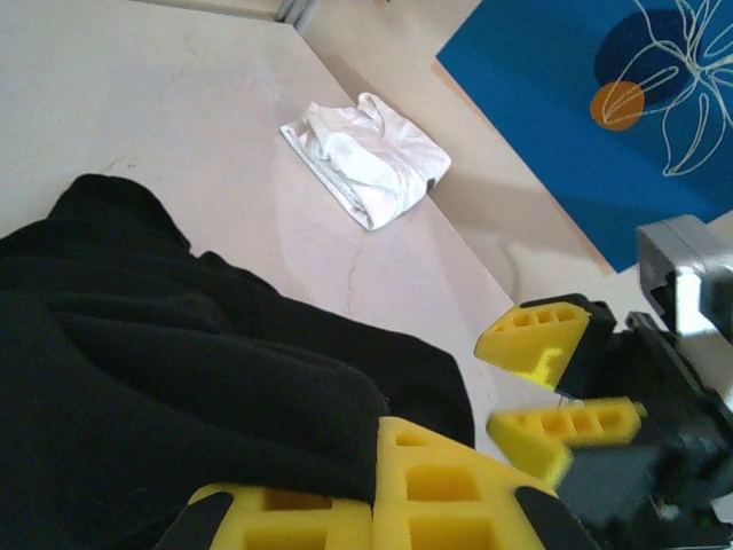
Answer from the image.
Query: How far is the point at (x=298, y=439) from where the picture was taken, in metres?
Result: 0.075 metres
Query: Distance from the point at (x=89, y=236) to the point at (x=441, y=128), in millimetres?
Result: 539 millimetres
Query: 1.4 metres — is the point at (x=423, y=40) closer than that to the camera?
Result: yes
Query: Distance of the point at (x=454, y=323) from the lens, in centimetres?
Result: 55.4 centimetres
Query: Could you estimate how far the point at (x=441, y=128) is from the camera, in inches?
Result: 27.5 inches
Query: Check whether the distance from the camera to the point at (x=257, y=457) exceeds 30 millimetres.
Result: yes
